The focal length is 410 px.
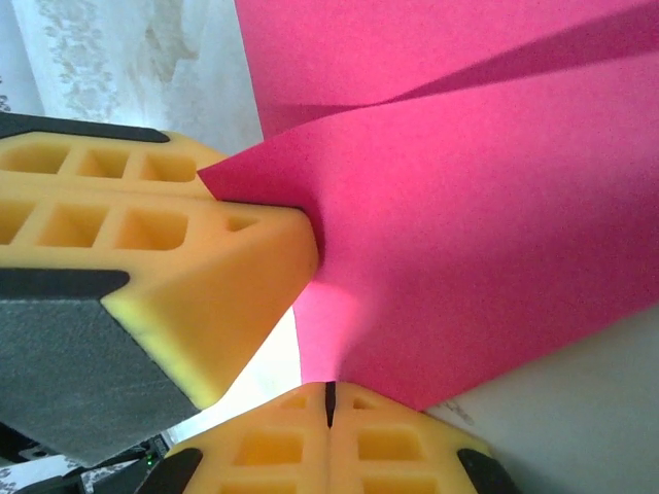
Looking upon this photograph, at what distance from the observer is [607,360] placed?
0.155 feet

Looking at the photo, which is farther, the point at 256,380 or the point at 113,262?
the point at 256,380

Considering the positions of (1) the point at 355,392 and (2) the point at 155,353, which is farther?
(1) the point at 355,392

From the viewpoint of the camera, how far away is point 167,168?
0.086 m

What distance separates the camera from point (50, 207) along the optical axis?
0.066 meters

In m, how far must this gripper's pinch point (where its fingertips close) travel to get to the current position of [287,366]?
0.030

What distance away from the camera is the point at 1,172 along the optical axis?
0.070m

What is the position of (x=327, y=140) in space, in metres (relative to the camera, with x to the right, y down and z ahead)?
(0.000, -0.019, 0.070)

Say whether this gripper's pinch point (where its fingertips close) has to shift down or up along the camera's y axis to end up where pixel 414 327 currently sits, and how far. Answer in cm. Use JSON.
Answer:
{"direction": "up", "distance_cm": 2.2}

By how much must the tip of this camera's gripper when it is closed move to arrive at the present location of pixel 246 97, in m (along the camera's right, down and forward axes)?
(-0.021, -0.073, 0.005)

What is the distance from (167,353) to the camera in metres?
0.064

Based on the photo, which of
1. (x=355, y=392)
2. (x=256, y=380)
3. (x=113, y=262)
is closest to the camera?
(x=113, y=262)

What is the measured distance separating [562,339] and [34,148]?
0.316 ft

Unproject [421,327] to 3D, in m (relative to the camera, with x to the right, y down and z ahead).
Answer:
(0.016, 0.013, 0.070)

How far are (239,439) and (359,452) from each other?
0.068 ft

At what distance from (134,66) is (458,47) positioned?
6.09 inches

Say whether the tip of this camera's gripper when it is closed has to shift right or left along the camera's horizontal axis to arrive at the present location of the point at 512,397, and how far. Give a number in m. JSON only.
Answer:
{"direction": "right", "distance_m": 0.026}

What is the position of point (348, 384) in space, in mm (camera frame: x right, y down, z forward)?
(4, 29, 88)

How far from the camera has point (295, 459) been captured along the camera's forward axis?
0.236 ft

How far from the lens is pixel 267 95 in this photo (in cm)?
8.7

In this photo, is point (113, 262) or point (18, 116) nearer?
point (113, 262)

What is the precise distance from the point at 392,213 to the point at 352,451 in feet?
0.126

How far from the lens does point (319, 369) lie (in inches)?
3.97

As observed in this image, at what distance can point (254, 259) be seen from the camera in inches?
2.78

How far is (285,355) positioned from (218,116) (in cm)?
7.1

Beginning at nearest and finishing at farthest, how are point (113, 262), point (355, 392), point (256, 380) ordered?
1. point (113, 262)
2. point (355, 392)
3. point (256, 380)

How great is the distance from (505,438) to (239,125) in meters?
0.091
